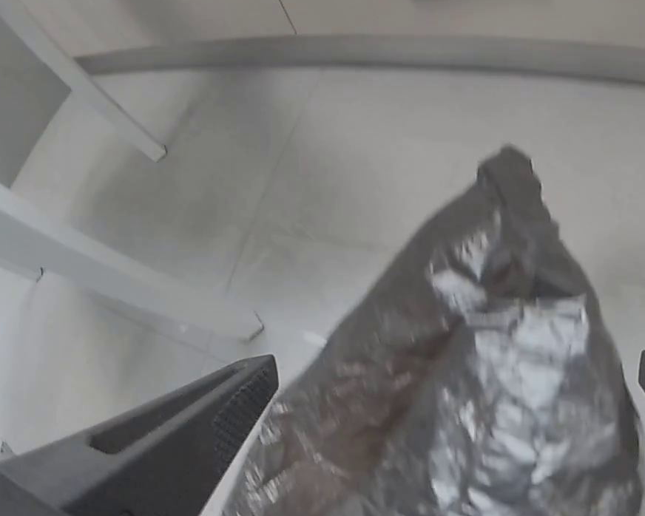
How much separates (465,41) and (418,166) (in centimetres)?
19.3

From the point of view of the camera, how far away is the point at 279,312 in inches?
18.41

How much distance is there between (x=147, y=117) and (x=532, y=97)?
704 millimetres

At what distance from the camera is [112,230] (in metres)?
0.643

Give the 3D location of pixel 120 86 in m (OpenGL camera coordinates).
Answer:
(-0.497, 0.366, -0.835)

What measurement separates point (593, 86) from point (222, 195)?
0.554 meters

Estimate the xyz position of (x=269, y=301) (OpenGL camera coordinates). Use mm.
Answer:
(-63, -52, -479)

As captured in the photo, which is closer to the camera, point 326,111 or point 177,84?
point 326,111

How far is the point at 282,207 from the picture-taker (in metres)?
0.520

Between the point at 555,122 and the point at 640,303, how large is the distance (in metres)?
0.249

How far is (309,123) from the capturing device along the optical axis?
0.555m

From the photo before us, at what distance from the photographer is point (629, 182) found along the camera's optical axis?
0.336 metres

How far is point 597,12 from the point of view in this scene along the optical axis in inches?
10.12

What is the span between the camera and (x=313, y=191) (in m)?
0.508

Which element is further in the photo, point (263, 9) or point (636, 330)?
point (263, 9)

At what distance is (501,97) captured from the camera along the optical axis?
0.442 m

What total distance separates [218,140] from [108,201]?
240 mm

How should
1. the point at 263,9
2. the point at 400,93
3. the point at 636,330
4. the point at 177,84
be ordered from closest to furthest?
the point at 636,330 → the point at 263,9 → the point at 400,93 → the point at 177,84

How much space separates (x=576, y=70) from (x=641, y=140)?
0.137 meters

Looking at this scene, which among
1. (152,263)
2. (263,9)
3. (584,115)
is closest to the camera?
(584,115)

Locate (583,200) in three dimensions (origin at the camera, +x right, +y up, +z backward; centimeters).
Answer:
(28.6, 5.5, -35.5)

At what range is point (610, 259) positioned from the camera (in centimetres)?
32.5

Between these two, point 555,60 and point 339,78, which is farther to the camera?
point 339,78
